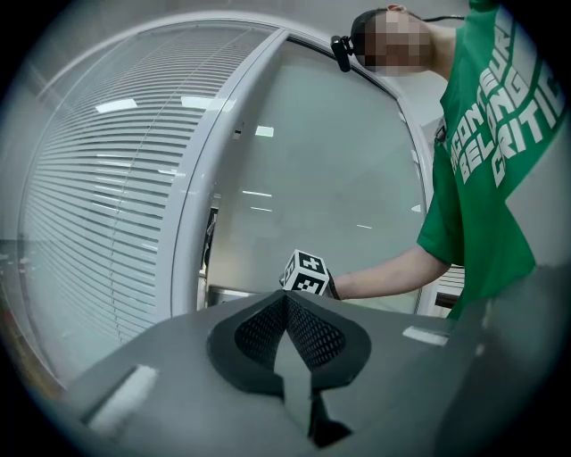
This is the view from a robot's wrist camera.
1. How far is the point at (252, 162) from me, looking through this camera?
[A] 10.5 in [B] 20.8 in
[A] 10.5 in
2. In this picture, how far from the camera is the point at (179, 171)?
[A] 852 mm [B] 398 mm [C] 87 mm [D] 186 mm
[D] 186 mm
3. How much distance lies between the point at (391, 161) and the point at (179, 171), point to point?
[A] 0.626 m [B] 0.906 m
[A] 0.626 m
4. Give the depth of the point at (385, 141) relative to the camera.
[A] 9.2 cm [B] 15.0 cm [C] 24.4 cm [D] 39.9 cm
[D] 39.9 cm
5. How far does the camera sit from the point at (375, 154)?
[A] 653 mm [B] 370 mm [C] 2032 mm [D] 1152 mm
[B] 370 mm
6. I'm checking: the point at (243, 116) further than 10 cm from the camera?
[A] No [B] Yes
[B] Yes
